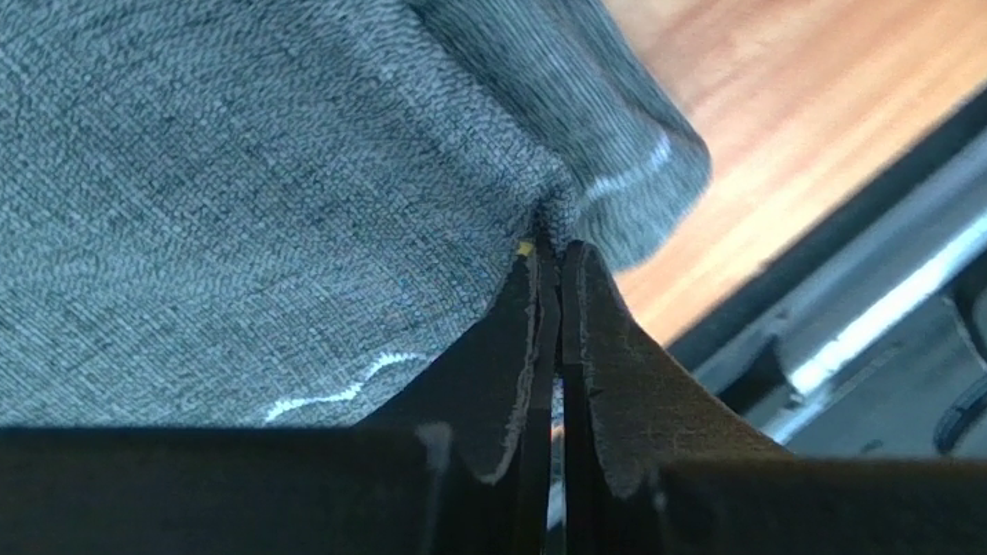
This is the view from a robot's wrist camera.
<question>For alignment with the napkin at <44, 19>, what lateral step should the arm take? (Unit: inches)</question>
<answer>2.9 inches to the left.</answer>
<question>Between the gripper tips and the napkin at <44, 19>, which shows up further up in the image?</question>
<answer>The napkin at <44, 19>.</answer>
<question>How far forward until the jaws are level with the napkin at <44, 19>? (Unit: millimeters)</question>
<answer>15 millimeters.</answer>
